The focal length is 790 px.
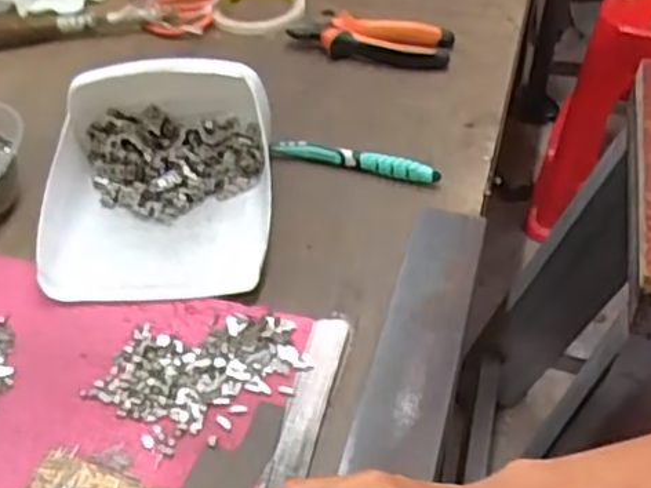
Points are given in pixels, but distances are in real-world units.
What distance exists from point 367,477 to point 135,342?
0.197 meters

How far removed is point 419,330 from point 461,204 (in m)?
0.122

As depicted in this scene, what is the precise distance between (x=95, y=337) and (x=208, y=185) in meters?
0.143

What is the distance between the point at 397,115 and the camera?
0.653 metres

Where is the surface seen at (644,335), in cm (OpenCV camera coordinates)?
(24.3, 6.9, 61.4)

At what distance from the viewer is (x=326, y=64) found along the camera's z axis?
713mm

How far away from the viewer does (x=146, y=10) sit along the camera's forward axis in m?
0.765

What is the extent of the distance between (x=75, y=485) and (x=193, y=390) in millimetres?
78

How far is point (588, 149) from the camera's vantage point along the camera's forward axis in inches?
57.21

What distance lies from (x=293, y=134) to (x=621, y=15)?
0.898 meters

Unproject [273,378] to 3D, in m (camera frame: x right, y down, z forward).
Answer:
(-0.030, 0.077, 0.463)

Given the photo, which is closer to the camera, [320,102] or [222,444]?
[222,444]

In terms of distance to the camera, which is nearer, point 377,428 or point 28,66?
point 377,428

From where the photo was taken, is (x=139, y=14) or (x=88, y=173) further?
(x=139, y=14)

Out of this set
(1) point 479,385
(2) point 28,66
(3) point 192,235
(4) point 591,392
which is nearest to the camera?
(3) point 192,235

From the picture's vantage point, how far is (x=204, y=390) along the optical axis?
454 millimetres

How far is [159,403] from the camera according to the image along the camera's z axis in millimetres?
450

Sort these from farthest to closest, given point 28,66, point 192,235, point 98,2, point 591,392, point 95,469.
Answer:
point 98,2
point 28,66
point 591,392
point 192,235
point 95,469

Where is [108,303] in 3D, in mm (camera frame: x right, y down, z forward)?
(-139, 38, 508)

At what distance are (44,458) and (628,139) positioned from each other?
23.66 inches

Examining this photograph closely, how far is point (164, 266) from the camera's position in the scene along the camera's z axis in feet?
1.735

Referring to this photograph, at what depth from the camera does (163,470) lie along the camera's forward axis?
425 mm

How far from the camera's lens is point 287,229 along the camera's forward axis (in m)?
0.562
